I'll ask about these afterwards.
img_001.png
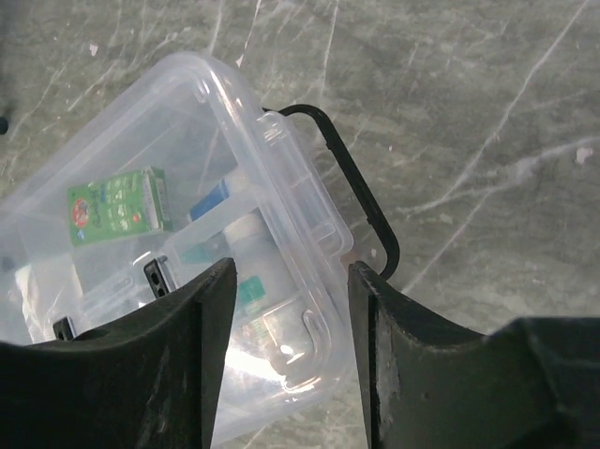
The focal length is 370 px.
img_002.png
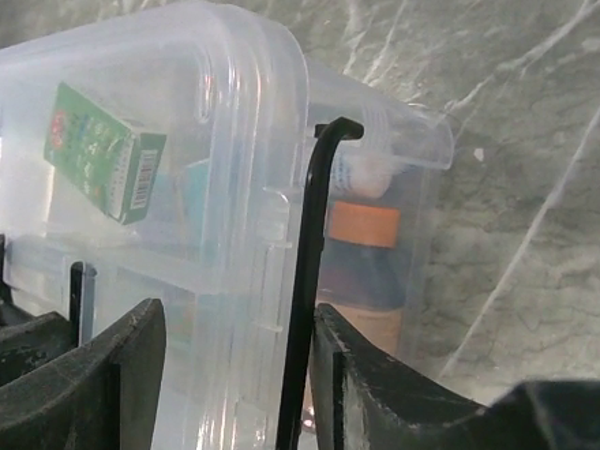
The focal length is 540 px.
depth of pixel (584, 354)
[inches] Pixel (584, 354) sits 8 in from the camera.
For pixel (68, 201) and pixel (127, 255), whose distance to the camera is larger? Looking at pixel (68, 201) and pixel (127, 255), the one further back is pixel (68, 201).
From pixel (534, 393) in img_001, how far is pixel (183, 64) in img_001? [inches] The Euclidean distance from pixel (534, 393) in img_001 to pixel (183, 64) in img_001 measures 7 in.
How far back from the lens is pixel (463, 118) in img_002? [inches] The camera is separated from pixel (463, 118) in img_002 by 9 in.
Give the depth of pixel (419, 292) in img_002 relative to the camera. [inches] Pixel (419, 292) in img_002 is at a depth of 10 in.
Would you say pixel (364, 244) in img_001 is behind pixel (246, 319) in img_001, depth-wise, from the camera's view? yes
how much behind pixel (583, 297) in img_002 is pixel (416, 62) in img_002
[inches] Pixel (416, 62) in img_002 is more remote from the camera than pixel (583, 297) in img_002 by 2 in.
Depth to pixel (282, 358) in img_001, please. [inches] The distance from the camera to pixel (282, 358) in img_001 is 6 in.
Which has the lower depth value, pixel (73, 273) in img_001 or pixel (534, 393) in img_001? Of pixel (73, 273) in img_001 and pixel (534, 393) in img_001, nearest the camera position is pixel (534, 393) in img_001.
